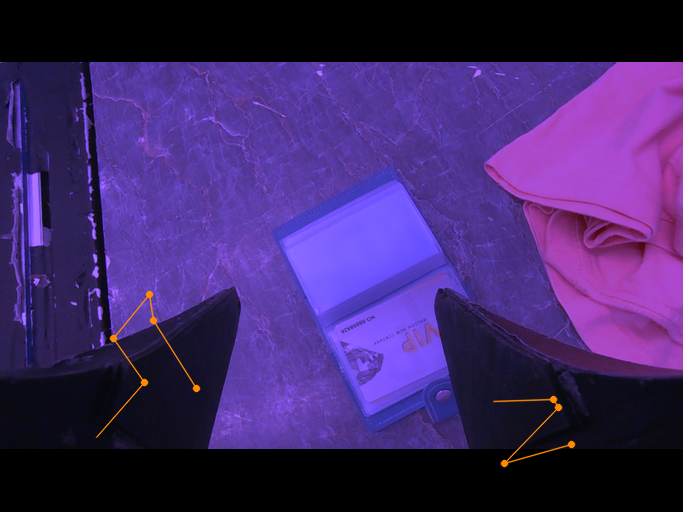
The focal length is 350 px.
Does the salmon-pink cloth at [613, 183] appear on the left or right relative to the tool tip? right
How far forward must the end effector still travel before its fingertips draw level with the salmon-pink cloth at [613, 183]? about 8.1 centimetres
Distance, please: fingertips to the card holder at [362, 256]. about 9.4 centimetres
